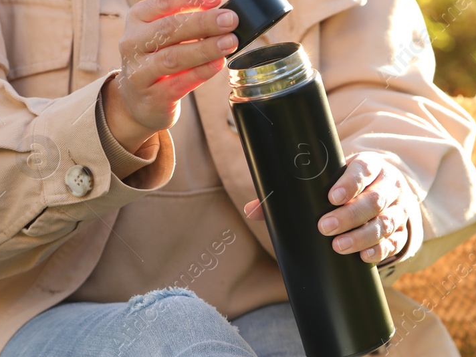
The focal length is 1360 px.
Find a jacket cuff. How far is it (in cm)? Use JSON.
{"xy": [96, 159], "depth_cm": 98.1}
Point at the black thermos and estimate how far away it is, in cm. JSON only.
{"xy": [301, 186], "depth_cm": 95.5}
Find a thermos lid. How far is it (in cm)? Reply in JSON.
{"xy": [257, 11], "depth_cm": 92.1}
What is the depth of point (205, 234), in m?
1.168
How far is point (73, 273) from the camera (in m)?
1.112
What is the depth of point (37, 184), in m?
0.995
